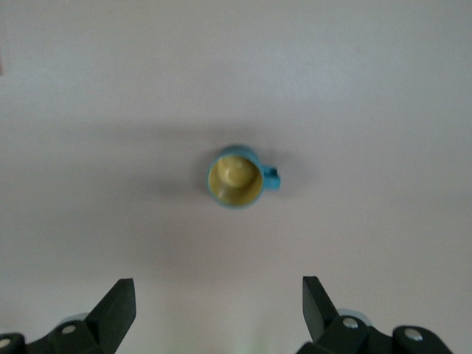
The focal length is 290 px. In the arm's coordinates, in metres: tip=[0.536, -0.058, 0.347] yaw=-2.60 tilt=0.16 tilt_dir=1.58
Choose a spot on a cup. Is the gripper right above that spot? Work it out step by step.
Cup: pixel (238, 178)
Spot straight below the gripper: (245, 164)
Gap right in the image ≈ -0.012 m
Gap up in the image ≈ -0.026 m
Image right, in the arm's axes = (cos(yaw), sin(yaw)) = (cos(-2.60), sin(-2.60)) = (-0.857, -0.516)
Image up, in the arm's axes = (-sin(yaw), cos(yaw)) = (0.516, -0.857)
Move = gap right × image right + gap up × image up = -0.012 × (-0.857, -0.516) + (-0.026) × (0.516, -0.857) = (-0.003, 0.028) m
New position = tip + move = (0.536, -0.058) + (-0.003, 0.028) = (0.533, -0.030) m
Length of the move = √((-0.003)² + 0.028²) = 0.028 m
Lined up (within 0.02 m)? 0.028 ≥ 0.02, so no
